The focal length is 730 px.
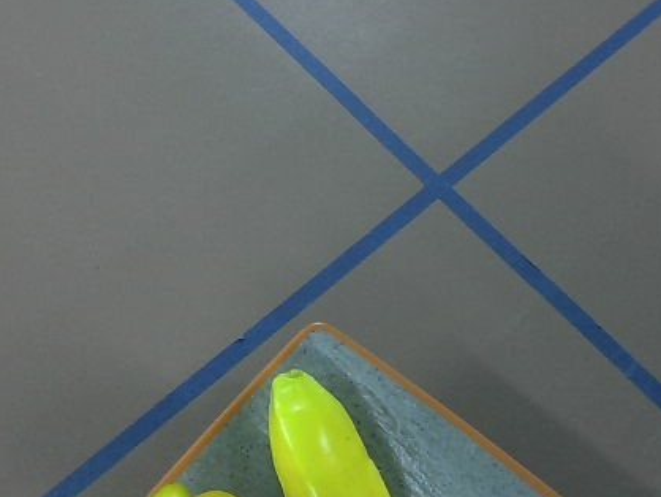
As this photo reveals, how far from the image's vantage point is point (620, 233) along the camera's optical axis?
388mm

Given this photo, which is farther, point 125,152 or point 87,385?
point 125,152

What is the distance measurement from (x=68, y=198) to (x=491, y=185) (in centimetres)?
22.9

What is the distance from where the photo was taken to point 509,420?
35.0 centimetres

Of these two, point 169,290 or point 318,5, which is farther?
point 318,5

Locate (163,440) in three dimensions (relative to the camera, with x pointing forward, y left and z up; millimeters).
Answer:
(352, 79, -92)

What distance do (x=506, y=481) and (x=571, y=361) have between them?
0.330 ft

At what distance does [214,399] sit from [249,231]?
9.0 cm

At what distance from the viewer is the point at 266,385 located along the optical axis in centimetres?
29.6

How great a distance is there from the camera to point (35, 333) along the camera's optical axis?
37.6 centimetres

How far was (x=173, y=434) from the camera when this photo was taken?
0.353 metres

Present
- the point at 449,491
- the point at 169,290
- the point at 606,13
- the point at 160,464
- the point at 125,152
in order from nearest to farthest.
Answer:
the point at 449,491 < the point at 160,464 < the point at 169,290 < the point at 125,152 < the point at 606,13

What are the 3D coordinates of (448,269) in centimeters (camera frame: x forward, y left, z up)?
(38.3, -6.2, -1.1)

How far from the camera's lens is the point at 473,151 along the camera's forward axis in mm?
410

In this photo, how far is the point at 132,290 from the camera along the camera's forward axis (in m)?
0.383

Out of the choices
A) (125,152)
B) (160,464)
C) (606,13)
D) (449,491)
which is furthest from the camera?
(606,13)

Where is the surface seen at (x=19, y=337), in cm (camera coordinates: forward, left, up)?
(37.5, 15.4, -4.5)

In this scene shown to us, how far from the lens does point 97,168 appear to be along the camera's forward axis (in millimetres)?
412

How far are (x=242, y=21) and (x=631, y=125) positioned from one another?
0.237m

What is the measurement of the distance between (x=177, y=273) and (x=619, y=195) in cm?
24.2

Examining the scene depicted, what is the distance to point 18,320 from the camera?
14.91 inches

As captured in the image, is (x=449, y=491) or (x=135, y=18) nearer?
(x=449, y=491)

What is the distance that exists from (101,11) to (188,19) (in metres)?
0.052
